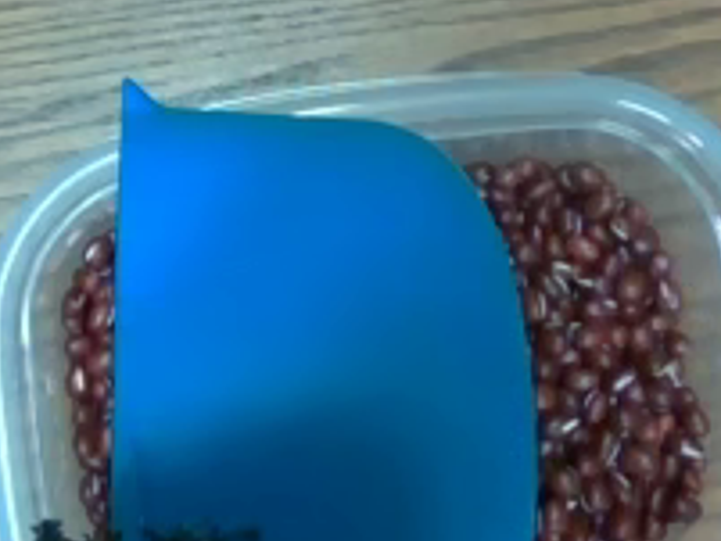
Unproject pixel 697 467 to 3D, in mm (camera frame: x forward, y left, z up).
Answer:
(259, -68, -40)

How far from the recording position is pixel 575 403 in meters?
0.26

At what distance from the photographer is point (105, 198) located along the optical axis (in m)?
0.23

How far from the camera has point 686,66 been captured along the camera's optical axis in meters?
0.32

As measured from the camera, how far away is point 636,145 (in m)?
0.25

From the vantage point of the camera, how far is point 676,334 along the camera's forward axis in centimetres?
26.3

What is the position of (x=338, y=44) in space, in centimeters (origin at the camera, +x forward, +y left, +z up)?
(30.5, 0.6, 5.9)

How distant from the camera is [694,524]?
25.3 cm

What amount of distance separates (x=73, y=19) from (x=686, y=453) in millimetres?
179

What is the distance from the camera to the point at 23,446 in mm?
222

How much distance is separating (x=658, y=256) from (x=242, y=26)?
0.12m

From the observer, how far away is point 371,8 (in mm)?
307

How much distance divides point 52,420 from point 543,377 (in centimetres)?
10.3

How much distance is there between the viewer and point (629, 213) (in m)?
0.26

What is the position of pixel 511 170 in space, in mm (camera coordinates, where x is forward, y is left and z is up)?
(263, -32, 22)
